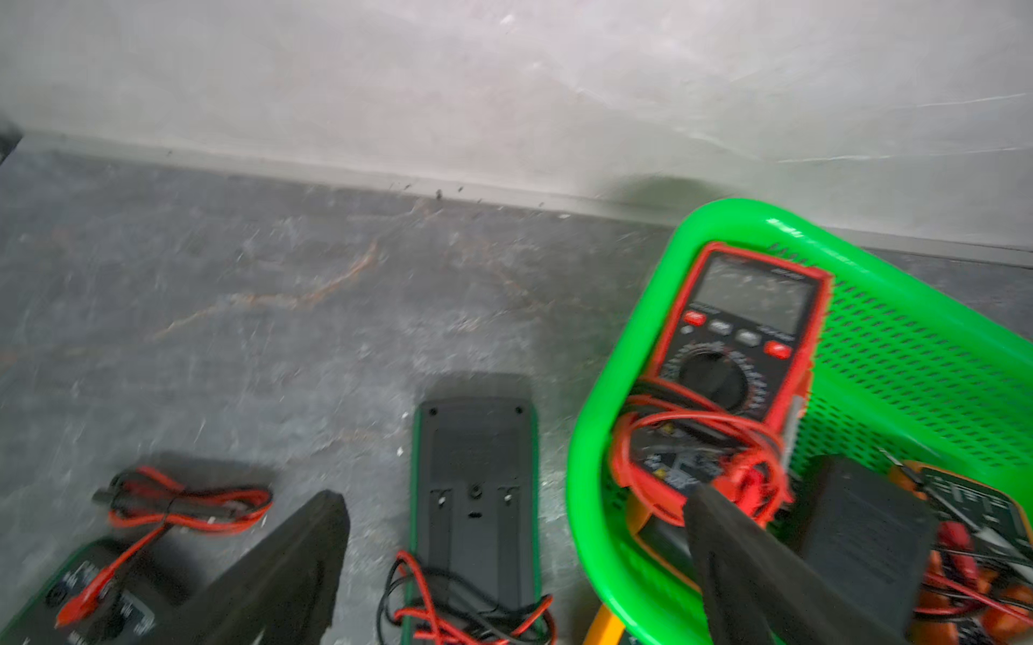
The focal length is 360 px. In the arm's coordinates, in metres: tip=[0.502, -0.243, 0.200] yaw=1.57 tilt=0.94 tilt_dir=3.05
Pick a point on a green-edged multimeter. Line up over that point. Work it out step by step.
Green-edged multimeter: pixel (476, 492)
Where the gripper would land: (487, 507)
Gap right in the picture ≈ -0.008 m
Gap up in the picture ≈ 0.008 m
Picture right, in the arm's axes = (cos(yaw), sin(yaw)) = (cos(1.57), sin(1.57)) = (0.001, 1.000)
Picture up, in the arm's axes = (-sin(yaw), cos(yaw)) = (-1.000, 0.001)
Move = gap right * picture right + gap up * picture up = -0.008 * (0.001, 1.000) + 0.008 * (-1.000, 0.001) = (-0.008, -0.008) m
Target = tip + move = (0.502, -0.243) + (-0.008, -0.008) = (0.494, -0.251) m
Length of the move = sqrt((-0.008)^2 + (-0.008)^2) = 0.011 m
Lined up before moving (within 0.02 m)? 0.011 < 0.02, so yes
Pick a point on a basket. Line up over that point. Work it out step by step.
Basket: pixel (588, 446)
Where the gripper would land: (487, 507)
Gap right in the picture ≈ 0.048 m
Gap up in the picture ≈ 0.027 m
Picture right, in the arm's axes = (cos(yaw), sin(yaw)) = (cos(1.57), sin(1.57)) = (0.001, 1.000)
Picture up, in the arm's axes = (-sin(yaw), cos(yaw)) = (-1.000, 0.001)
Move = gap right * picture right + gap up * picture up = 0.048 * (0.001, 1.000) + 0.027 * (-1.000, 0.001) = (-0.027, 0.048) m
Target = tip + move = (0.502, -0.243) + (-0.027, 0.048) = (0.475, -0.195) m
Length of the move = sqrt((-0.027)^2 + 0.048^2) = 0.055 m
Lined up before moving (within 0.02 m)? 0.055 >= 0.02, so no
